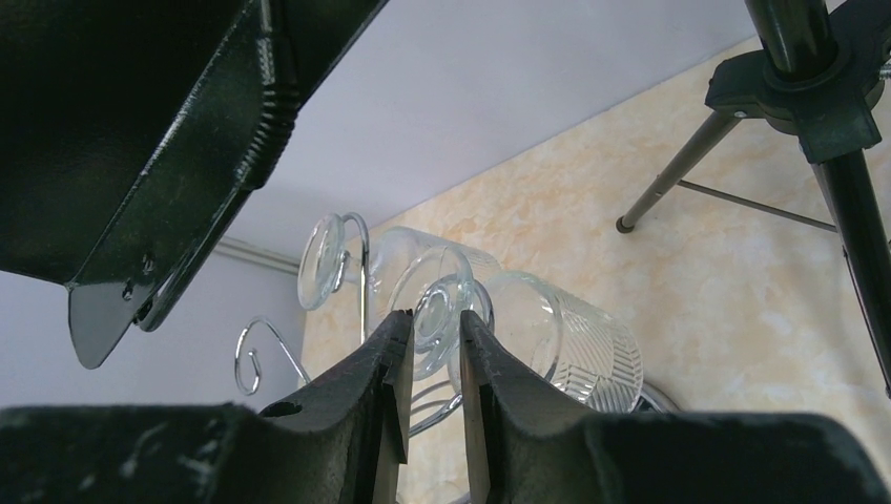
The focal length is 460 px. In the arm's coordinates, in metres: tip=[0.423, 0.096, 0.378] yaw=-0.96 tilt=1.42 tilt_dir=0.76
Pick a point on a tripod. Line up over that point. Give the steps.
Tripod: pixel (806, 84)
Going straight down, the gripper lands at: (433, 317)
Error right in the picture: about 0.115 m
Error up in the picture: about 0.083 m
Picture right, in the arm's axes = (cos(yaw), sin(yaw)) = (cos(-0.96), sin(-0.96)) = (0.574, -0.819)
Picture up, in the arm's axes = (-sin(yaw), cos(yaw)) = (0.819, 0.574)
Move = error right * picture right + error up * picture up = 0.115 * (0.574, -0.819) + 0.083 * (0.819, 0.574) = (0.134, -0.047) m
Target = tip + move = (0.423, 0.096) + (0.134, -0.047) = (0.557, 0.049) m
Length of the move = sqrt(0.134^2 + (-0.047)^2) = 0.142 m
Lined up before moving (within 0.02 m)? 0.142 >= 0.02, so no
